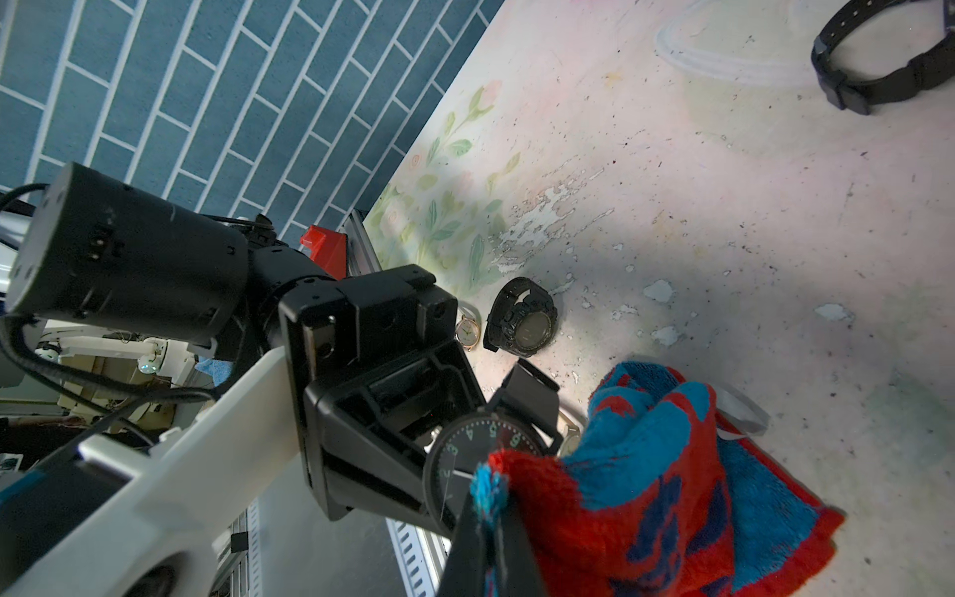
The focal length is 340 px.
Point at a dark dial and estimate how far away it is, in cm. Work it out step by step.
Pixel: (475, 436)
Edge pixels: (427, 500), (514, 421)
Size in the image = sqrt((514 - 427)^2 + (500 - 421)^2) = 118 px
Real size: about 3.4 cm
Distance = focal length * real size / size in the image = 340 * 3.4 / 118 = 9.8 cm
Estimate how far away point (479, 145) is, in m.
0.469
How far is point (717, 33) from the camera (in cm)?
29.8
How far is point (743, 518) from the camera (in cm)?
19.3
